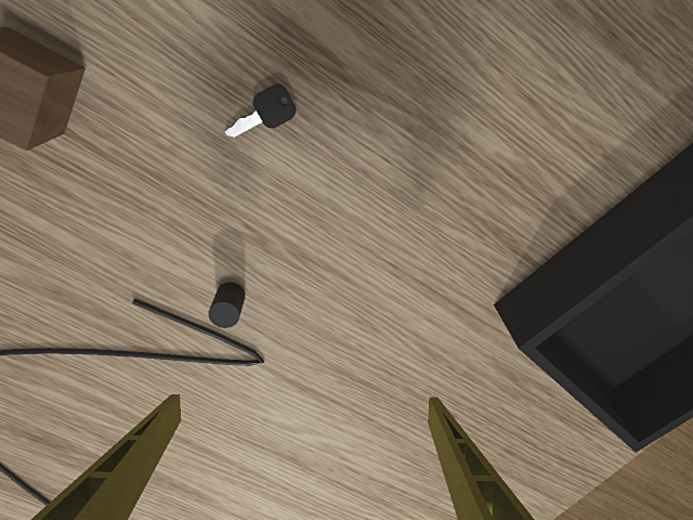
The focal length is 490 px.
Question: Need to know how much deeper the tray seen at (x=687, y=294) is than the key seen at (x=266, y=111).
Answer: 5.9 centimeters.

Question: Need to know how much deeper the spot at (x=175, y=442) is than the spot at (x=547, y=325).
Answer: 9.1 centimeters.

Question: The block seen at (x=11, y=86) vs the cap seen at (x=226, y=304): is the first one nearer the camera?
Answer: Yep.

